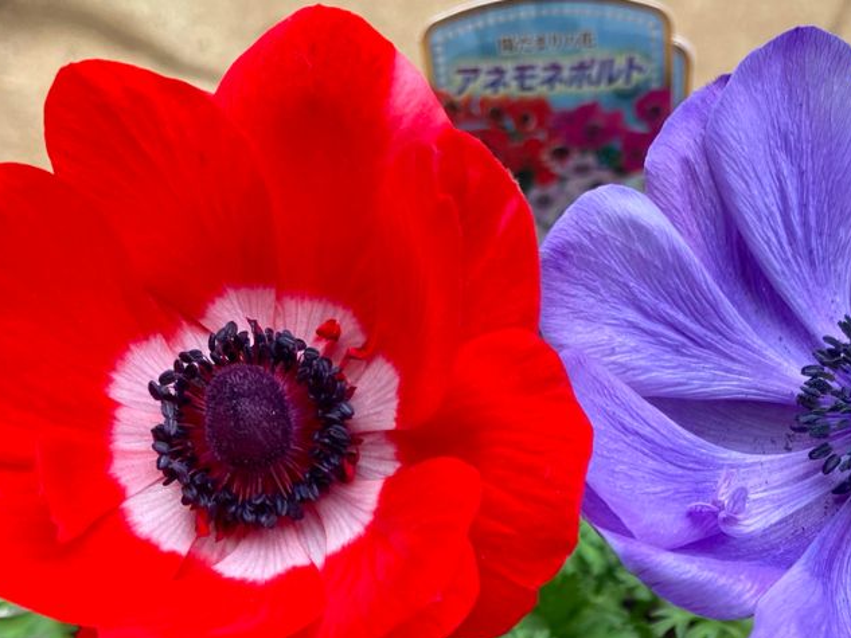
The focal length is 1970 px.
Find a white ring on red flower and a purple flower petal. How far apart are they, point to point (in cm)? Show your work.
White ring on red flower: pixel (320, 516), depth ≈ 22.0 cm
Purple flower petal: pixel (800, 163), depth ≈ 22.1 cm
Difference across the image ≈ 6.7 cm
Depth difference = 22.1 - 22.0 = 0.1 cm
Distance = sqrt(difference across the image^2 + depth difference^2) = sqrt(6.7^2 + 0.1^2) = 6.7 cm
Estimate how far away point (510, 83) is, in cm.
29.7
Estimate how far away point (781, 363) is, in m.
0.229
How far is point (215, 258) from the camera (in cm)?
22.0
